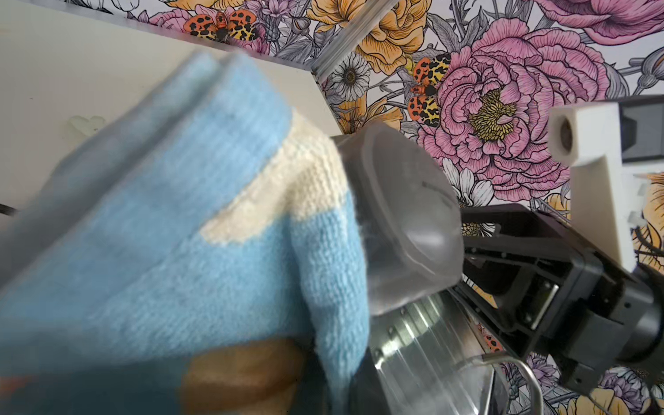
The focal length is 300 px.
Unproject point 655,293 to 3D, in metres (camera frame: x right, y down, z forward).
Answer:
(0.185, 0.045, 0.169)

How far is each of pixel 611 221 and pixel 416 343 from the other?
125mm

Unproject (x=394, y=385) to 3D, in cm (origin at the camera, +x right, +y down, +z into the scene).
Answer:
(2.8, 7.2, 13.6)

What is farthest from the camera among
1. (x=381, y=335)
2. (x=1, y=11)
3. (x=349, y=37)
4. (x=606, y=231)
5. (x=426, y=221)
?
(x=349, y=37)

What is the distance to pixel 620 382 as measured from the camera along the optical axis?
22.72 inches

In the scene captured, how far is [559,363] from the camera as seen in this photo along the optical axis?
16.8cm

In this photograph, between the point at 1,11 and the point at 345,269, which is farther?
the point at 1,11

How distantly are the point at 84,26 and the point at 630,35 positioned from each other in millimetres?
854

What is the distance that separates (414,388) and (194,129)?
0.469 feet

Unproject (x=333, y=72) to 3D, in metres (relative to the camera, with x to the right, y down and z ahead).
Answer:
(0.006, -0.372, 0.837)

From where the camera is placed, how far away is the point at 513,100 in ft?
1.91

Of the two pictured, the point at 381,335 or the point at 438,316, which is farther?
the point at 438,316

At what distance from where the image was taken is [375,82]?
76.3 centimetres

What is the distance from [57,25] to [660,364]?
0.66 meters

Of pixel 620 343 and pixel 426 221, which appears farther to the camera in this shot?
pixel 620 343

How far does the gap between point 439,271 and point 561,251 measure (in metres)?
0.09

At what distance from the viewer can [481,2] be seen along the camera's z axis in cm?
58.3

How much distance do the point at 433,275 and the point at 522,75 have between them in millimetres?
632

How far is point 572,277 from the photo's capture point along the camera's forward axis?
15.3 cm

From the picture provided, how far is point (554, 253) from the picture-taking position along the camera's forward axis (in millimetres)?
157

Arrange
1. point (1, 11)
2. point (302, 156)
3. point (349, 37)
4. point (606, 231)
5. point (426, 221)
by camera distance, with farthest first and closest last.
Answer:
point (349, 37)
point (1, 11)
point (606, 231)
point (426, 221)
point (302, 156)

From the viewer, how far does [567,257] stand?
0.502 feet

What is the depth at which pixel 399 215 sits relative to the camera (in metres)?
0.11
